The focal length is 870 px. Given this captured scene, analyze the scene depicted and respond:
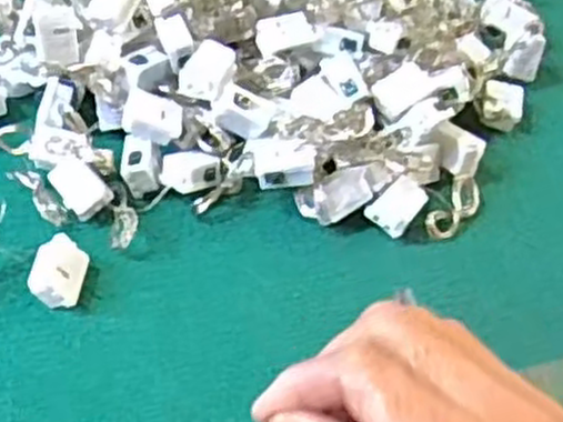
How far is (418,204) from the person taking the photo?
415 millimetres

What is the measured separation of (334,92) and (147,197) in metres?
0.104

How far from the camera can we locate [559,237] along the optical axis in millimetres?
432

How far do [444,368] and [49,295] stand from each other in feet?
0.558

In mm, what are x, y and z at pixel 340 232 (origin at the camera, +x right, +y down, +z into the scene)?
(26, 10, 412)

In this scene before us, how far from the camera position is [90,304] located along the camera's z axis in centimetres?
36.4

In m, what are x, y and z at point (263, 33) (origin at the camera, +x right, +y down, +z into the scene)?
(-0.010, -0.089, 0.435)

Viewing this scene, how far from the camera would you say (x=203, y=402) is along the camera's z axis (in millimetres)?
343

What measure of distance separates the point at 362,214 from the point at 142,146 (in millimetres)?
108

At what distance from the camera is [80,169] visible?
1.282 ft

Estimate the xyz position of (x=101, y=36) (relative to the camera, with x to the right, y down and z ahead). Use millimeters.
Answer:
(-87, -84, 408)

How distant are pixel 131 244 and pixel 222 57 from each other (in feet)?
0.333

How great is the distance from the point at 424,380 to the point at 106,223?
0.190 meters

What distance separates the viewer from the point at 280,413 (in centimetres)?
27.5

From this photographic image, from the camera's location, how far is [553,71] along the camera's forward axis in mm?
512

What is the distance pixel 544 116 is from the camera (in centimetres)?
48.8

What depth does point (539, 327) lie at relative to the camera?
40.1cm

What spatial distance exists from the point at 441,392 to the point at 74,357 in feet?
0.530
